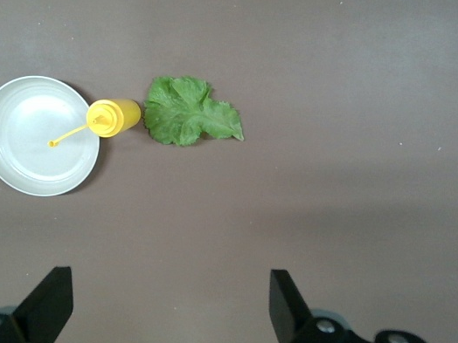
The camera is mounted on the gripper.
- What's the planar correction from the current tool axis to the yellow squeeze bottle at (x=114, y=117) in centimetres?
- 8.7 centimeters left / 7.5 centimeters up
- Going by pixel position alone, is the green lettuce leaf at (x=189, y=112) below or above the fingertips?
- above
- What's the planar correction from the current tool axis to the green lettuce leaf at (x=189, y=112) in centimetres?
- 0.3 centimeters right / 8.2 centimeters up
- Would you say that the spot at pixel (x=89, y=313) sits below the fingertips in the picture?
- yes
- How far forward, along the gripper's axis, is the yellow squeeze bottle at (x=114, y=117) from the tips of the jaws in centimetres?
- 26.4 centimeters
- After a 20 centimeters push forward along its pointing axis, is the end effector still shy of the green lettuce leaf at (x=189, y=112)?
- yes
